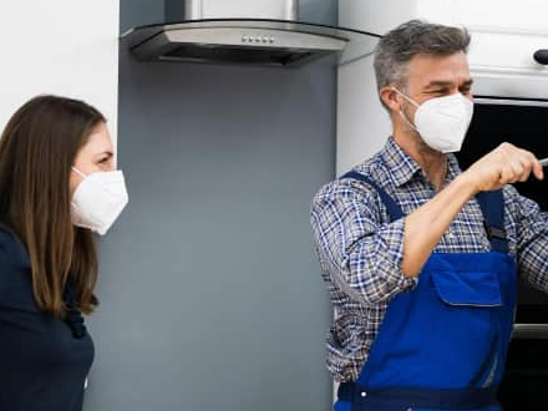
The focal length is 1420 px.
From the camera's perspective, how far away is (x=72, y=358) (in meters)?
2.12

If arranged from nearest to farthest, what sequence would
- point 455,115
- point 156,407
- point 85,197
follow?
point 85,197 < point 455,115 < point 156,407

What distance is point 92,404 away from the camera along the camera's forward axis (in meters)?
3.37

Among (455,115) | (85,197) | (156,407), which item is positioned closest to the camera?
(85,197)

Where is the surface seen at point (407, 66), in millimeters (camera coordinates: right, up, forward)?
(255, 264, 2701)

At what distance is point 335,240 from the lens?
2548 mm

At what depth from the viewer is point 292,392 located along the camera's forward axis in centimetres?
348

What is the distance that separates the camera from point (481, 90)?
300cm

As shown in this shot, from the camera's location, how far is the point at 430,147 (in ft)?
8.88

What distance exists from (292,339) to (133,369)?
39 cm

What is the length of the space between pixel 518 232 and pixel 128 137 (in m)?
1.05

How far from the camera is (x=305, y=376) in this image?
3488mm

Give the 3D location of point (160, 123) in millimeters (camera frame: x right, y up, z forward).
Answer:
(-271, 194, 3431)

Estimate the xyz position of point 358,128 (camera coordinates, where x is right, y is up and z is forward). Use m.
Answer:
(0.20, 0.18, 3.30)

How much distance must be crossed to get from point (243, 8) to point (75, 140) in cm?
104

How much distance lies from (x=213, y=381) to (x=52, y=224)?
140 centimetres

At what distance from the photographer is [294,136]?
3.51m

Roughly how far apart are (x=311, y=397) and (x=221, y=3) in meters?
1.01

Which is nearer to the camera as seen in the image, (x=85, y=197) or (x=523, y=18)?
(x=85, y=197)

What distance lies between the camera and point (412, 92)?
2.70 metres

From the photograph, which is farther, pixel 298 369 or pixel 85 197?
pixel 298 369

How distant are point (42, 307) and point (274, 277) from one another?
145cm

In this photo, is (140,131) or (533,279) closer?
(533,279)
